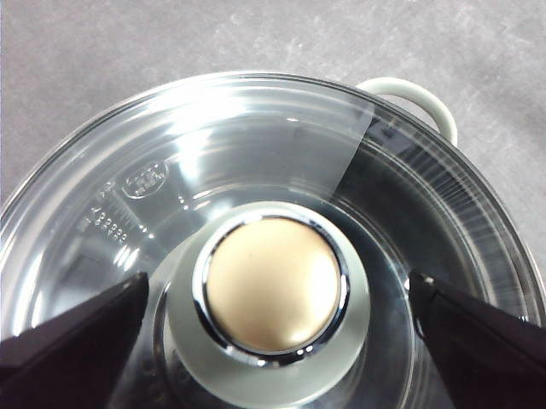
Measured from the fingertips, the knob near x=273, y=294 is 20 millimeters away.
